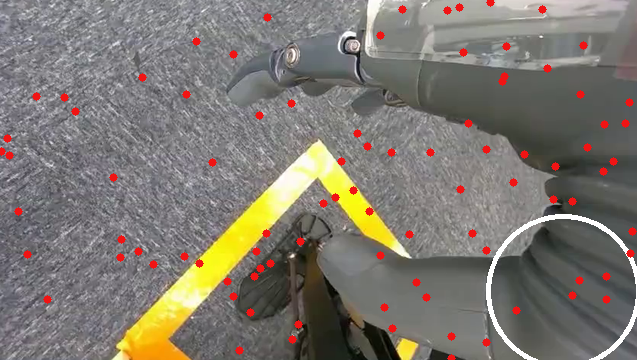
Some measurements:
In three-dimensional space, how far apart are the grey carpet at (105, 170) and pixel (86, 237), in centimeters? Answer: Roughly 10.9 cm
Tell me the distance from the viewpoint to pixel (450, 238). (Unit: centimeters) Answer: Roughly 94.7 cm
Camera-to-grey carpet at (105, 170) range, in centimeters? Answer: Roughly 53.1 cm
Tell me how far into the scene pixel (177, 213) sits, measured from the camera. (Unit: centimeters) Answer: Roughly 58.4 cm
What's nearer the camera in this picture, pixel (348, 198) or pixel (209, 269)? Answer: Pixel (209, 269)
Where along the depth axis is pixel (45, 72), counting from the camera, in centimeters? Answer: Roughly 49.3 cm
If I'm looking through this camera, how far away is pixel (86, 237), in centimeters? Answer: Roughly 51.6 cm
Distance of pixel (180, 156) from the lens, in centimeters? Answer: Roughly 58.7 cm
